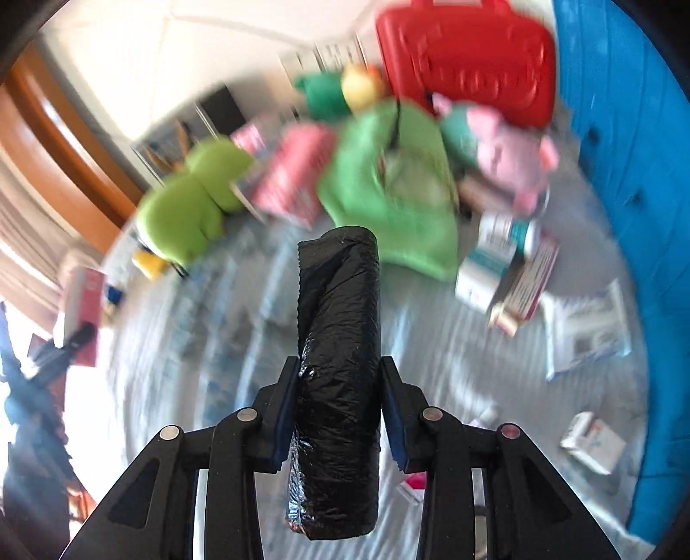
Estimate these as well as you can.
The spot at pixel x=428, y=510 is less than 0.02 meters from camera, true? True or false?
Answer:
False.
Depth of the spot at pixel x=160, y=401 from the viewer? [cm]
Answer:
26.1
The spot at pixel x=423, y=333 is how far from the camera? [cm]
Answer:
22.2
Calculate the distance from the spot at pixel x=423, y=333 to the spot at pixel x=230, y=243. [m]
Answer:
0.288
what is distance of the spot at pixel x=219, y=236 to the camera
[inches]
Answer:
14.6
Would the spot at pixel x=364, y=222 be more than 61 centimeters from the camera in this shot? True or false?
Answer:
False.
